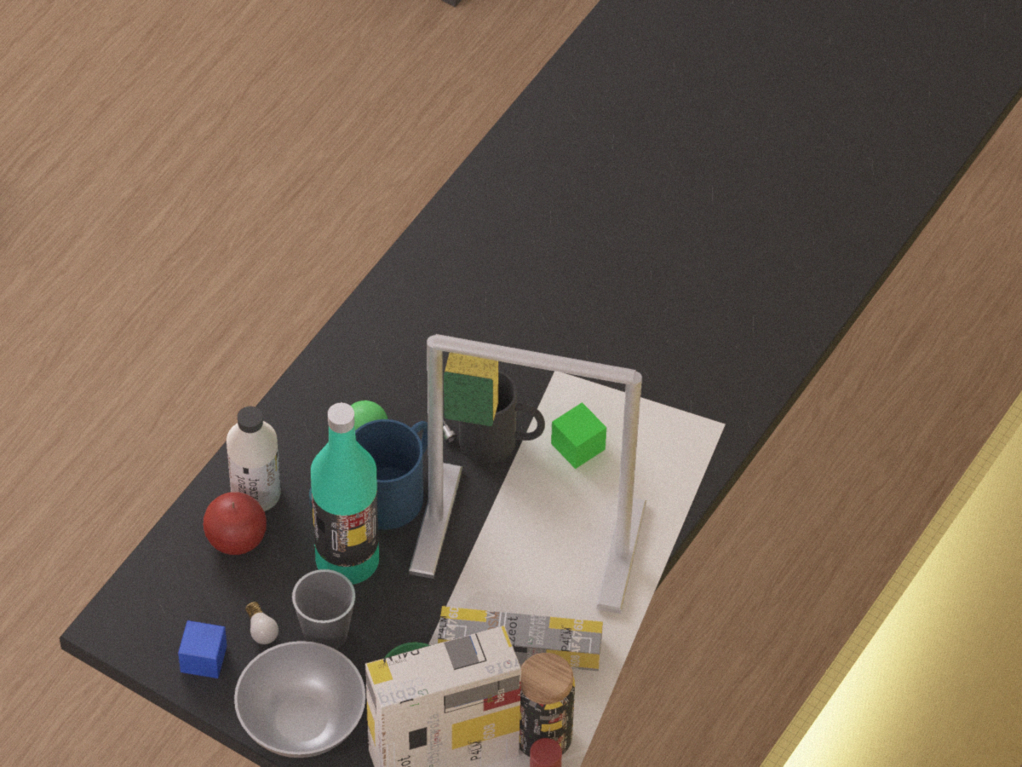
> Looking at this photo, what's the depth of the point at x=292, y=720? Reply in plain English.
The depth is 419 cm.
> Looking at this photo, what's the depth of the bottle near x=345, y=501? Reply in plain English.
The depth is 416 cm.
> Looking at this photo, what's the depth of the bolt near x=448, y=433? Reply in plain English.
The depth is 442 cm.
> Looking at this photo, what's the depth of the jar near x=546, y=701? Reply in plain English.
The depth is 406 cm.
